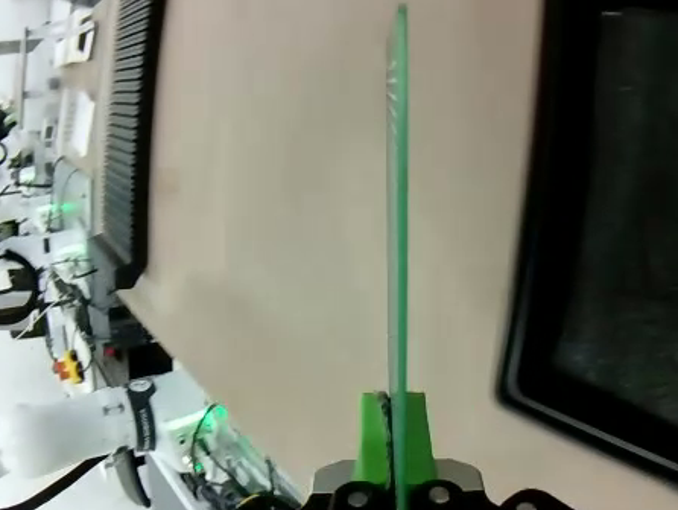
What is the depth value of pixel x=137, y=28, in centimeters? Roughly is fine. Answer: ~64 cm
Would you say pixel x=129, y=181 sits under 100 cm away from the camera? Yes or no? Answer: Yes
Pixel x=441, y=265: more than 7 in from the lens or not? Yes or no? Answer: Yes
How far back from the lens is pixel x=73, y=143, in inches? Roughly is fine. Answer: ~71 in
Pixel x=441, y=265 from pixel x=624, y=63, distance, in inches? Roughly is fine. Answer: ~6 in
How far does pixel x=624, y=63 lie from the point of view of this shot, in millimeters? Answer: ~188 mm
